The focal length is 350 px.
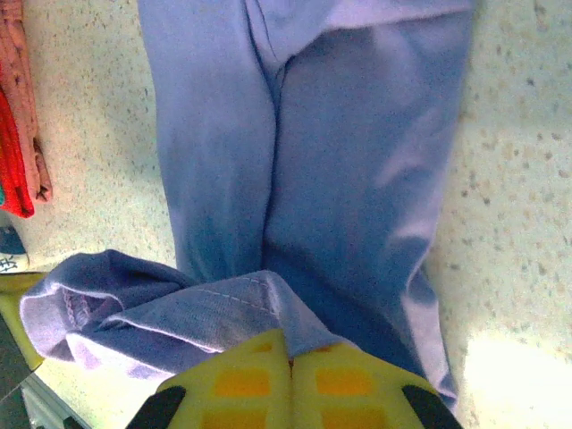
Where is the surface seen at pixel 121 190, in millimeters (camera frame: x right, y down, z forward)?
(-135, -22, 285)

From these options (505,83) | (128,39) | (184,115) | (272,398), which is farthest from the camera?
(128,39)

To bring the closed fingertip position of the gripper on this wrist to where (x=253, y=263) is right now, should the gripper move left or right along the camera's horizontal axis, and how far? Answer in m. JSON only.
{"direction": "left", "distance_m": 0.020}

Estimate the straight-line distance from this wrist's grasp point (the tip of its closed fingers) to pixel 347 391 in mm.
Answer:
31

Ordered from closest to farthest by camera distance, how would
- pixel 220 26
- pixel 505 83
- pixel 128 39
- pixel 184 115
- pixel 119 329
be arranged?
pixel 505 83 < pixel 119 329 < pixel 220 26 < pixel 184 115 < pixel 128 39

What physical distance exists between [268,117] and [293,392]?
134mm

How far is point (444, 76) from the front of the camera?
131mm

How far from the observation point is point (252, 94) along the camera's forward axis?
0.169 meters

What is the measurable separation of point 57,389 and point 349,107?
2.033 ft

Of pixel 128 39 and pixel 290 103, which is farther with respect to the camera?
pixel 128 39

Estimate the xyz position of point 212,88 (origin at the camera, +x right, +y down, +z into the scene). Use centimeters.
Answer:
(-3.9, -6.8, 18.3)

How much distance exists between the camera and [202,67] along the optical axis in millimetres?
183

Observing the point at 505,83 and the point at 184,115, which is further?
the point at 184,115

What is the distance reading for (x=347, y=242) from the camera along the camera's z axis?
0.545 feet

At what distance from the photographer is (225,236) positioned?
197 mm

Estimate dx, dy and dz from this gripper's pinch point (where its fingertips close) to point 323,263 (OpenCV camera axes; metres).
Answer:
(0.017, -0.012, 0.082)

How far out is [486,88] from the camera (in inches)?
4.97

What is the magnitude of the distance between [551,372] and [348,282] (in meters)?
0.087

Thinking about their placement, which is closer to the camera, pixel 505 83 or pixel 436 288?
pixel 505 83

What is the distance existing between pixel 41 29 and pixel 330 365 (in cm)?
36.7

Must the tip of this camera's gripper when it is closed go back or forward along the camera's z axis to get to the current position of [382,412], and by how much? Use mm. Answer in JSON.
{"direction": "back", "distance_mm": 35}

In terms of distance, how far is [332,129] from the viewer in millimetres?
158

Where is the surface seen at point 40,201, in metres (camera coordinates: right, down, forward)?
(-0.253, -0.017, 0.356)

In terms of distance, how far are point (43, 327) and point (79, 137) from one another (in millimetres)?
215

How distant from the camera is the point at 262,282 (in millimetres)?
132

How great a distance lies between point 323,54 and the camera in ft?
0.494

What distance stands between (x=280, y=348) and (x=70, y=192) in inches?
13.40
